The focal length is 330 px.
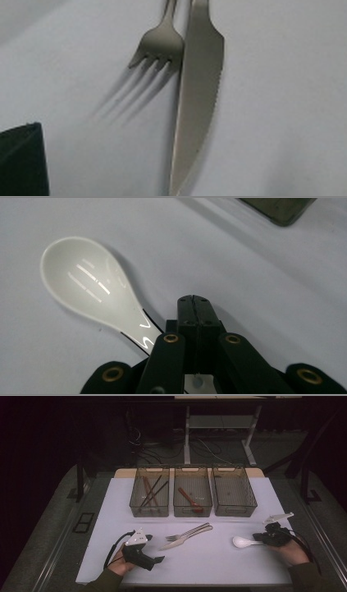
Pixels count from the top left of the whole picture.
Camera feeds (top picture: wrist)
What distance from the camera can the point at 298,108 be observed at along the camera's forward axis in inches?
6.38

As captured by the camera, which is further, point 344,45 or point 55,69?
point 344,45

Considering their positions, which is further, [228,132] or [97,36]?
[97,36]

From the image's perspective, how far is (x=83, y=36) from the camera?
0.179 metres

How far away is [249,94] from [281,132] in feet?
0.082

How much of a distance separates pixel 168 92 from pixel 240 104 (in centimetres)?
3.5

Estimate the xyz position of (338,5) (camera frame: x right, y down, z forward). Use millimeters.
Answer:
(109, -61, 221)

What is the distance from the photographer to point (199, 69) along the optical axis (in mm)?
164

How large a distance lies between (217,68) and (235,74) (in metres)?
0.012

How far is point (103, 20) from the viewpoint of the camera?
189mm

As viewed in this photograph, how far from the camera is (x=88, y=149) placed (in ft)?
0.451

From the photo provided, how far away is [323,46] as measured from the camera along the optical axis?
0.633 feet

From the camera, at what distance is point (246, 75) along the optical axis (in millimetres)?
172

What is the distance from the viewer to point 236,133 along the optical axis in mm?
149

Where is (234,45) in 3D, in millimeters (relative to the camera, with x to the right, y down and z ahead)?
(34, -29, 186)

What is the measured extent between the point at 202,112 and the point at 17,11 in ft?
0.392

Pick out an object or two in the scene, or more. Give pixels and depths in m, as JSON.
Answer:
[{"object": "metal fork", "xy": [160, 45], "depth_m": 0.177}]

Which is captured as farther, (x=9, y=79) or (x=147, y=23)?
(x=147, y=23)
